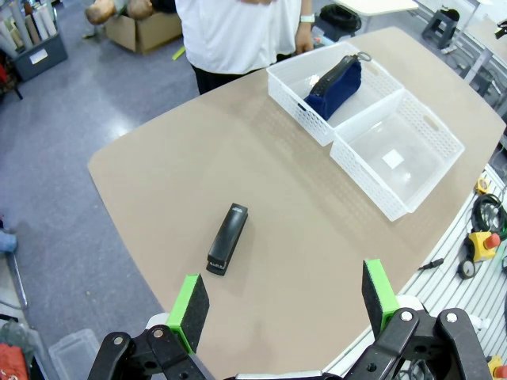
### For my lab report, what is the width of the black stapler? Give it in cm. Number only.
3.5

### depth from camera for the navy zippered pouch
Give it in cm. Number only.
57.3

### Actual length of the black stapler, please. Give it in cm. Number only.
12.2

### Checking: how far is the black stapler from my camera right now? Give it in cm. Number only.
44.6

